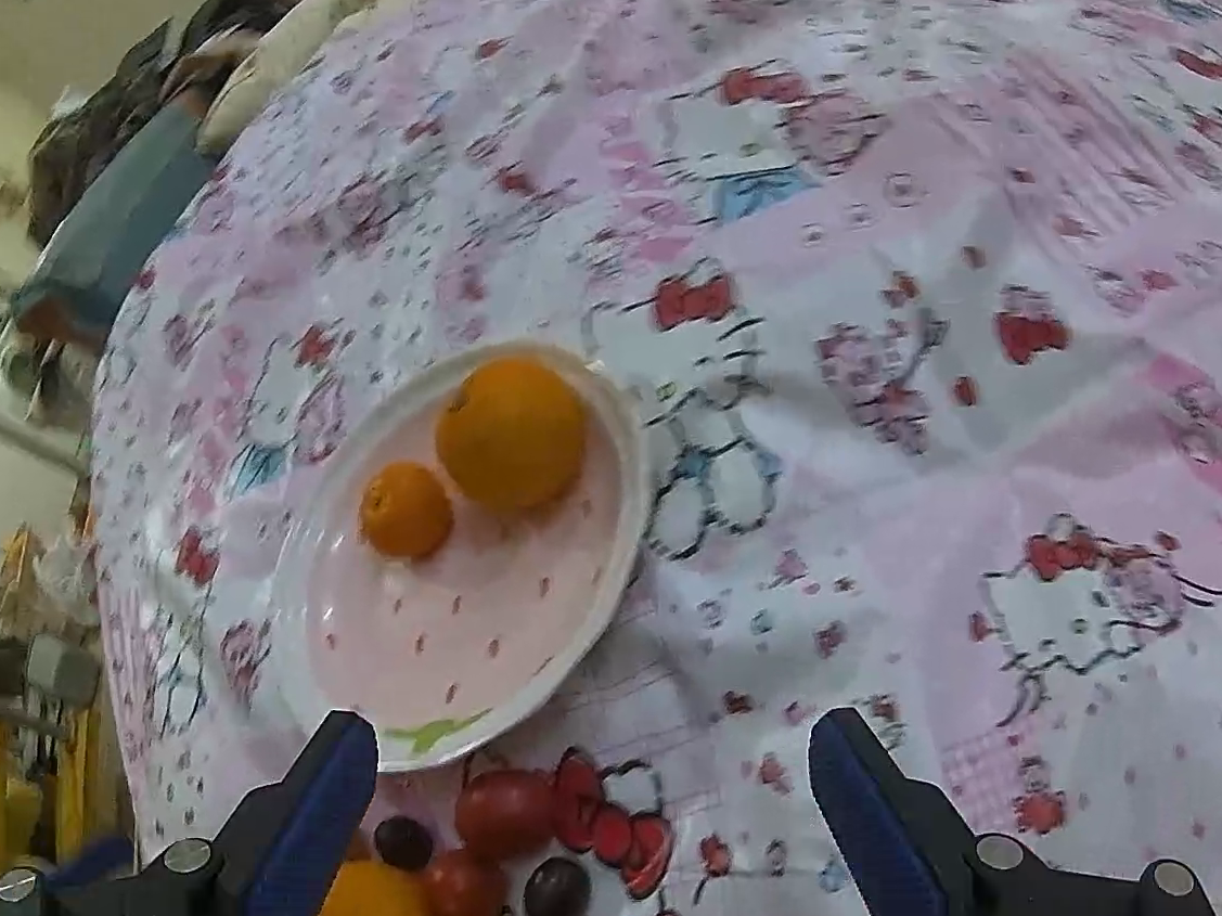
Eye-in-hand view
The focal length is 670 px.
1. Could you tell me whether the partly hidden orange fruit at (507, 436) would fit into a gap 4 inches wide? True or false?
true
2. For the patterned cloth at (1026, 255) and the plate, which is farther from the camera?
the plate
